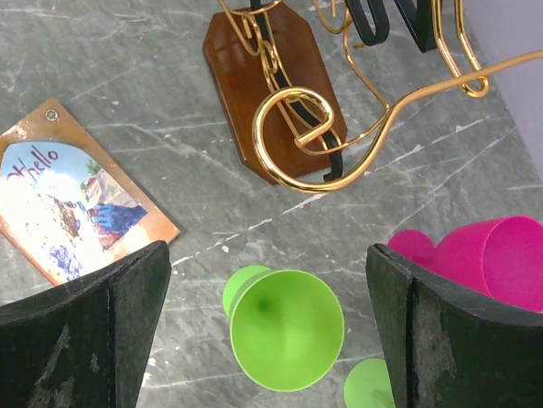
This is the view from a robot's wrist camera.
Comparing the spot at (154, 209) and the spot at (389, 198), the smaller distance from the camera belongs to the spot at (154, 209).
Comparing the spot at (462, 134) and the spot at (276, 75), the smaller distance from the camera belongs to the spot at (276, 75).
The spot at (231, 139) and the spot at (389, 198) are 213mm apart.
The distance between the lens and the spot at (135, 120) is 409mm.
From the viewpoint of this photo, the spot at (231, 139) is 427mm away.
